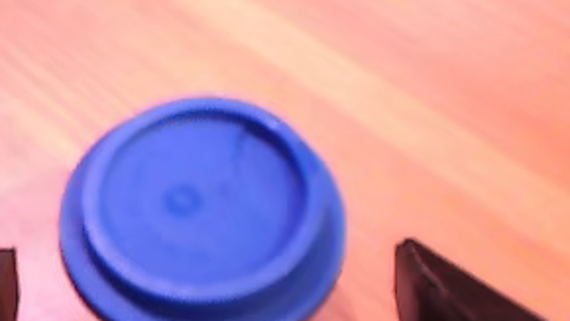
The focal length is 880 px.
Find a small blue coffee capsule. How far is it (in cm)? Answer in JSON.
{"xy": [201, 255], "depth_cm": 10.4}
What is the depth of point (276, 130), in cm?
11.5
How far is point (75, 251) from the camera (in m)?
0.110
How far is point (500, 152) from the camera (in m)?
0.166
